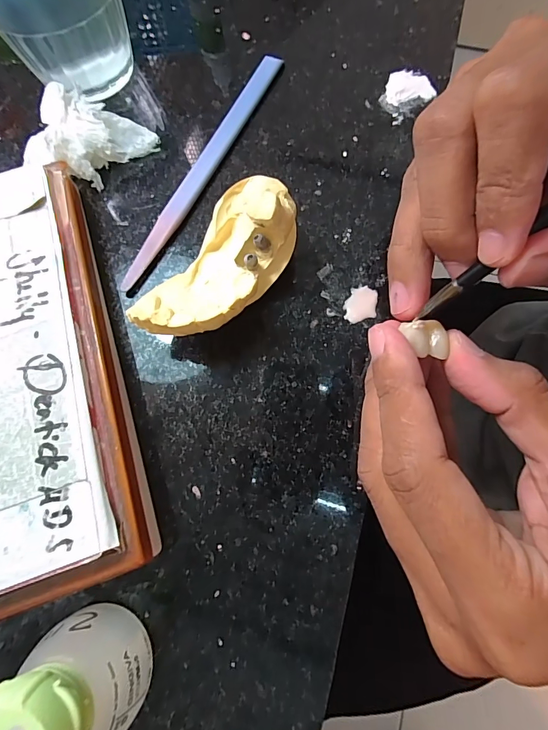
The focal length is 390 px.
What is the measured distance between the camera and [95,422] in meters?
0.12

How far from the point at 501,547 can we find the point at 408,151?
0.16m

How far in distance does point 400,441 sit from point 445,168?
0.259ft

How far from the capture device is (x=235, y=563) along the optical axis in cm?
13.0

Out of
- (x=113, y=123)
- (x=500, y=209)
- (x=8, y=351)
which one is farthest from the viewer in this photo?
(x=113, y=123)

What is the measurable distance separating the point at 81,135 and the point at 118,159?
0.057 ft

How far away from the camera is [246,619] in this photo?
127 millimetres

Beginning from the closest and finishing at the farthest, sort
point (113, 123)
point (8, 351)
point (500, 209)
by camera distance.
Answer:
point (500, 209)
point (8, 351)
point (113, 123)

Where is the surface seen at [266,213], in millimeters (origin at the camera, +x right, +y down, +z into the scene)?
(-2, -50, 122)

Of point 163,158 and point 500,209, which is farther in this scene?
point 163,158

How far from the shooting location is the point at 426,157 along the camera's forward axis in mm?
109

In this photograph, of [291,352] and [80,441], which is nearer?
[80,441]

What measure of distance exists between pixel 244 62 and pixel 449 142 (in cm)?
13.8

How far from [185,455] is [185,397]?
20 mm

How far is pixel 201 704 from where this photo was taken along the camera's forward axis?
4.79 inches

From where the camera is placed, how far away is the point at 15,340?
12.8 centimetres

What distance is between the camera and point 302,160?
16.7 centimetres

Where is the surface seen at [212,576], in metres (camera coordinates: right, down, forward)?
(-0.019, 0.066, 0.130)

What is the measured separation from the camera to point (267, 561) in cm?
12.9

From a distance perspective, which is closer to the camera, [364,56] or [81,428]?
[81,428]

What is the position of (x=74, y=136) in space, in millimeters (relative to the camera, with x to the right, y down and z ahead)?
(-83, -96, 155)

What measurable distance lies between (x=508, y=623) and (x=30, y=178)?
0.676ft

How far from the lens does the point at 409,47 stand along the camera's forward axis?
180 mm
